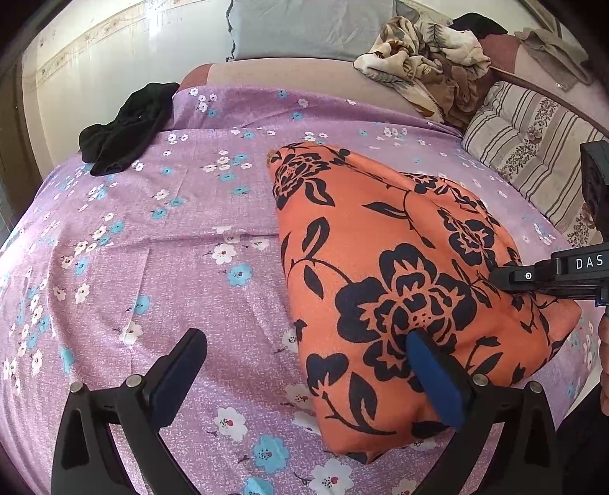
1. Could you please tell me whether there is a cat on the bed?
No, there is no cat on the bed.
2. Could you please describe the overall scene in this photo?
A bed is covered with a purple sheet patterned with white and blue flowers, and an orange item with black floral designs is held up in the middle by dark gripper fingers. Some crumpled cloths and dark garments are lying around the far side of the bed.
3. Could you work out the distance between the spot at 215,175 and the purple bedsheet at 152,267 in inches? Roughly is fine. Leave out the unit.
7
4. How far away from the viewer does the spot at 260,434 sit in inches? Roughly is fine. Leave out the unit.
4
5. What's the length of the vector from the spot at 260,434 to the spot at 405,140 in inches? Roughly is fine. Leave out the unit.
25
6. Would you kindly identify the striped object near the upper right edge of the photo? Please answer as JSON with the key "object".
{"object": "cushion"}
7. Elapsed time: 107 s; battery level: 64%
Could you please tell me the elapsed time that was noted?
The elapsed time noted is 107 s.
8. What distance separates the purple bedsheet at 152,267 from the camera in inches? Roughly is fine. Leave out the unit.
7
